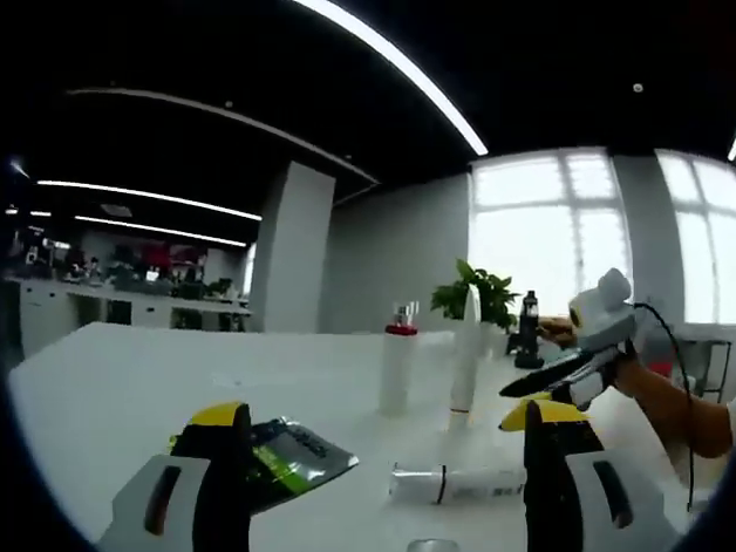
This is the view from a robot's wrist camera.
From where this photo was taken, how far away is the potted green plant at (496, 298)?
86.0 centimeters.
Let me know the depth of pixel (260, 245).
283.6 centimeters.
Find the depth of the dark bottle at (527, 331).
69.1 centimeters.
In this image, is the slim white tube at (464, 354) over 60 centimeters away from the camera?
No.
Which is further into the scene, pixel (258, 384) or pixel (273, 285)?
Pixel (273, 285).
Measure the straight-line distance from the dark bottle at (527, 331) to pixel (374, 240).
280.2 centimeters.
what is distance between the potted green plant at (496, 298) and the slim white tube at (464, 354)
70.4 centimeters.
